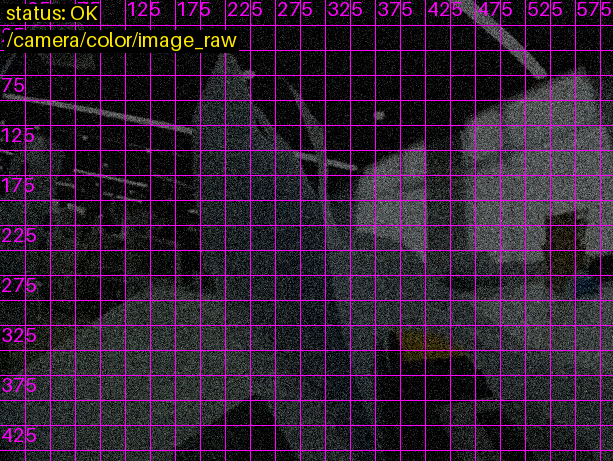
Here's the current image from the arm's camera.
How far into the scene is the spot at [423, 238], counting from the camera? 3.59 m
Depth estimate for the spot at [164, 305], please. 0.63 m
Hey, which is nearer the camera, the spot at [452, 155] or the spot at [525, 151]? the spot at [525, 151]
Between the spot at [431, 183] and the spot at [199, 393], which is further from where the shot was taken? the spot at [431, 183]
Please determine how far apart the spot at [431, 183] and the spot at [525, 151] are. 1.38 m
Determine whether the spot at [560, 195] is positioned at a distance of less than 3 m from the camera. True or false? true
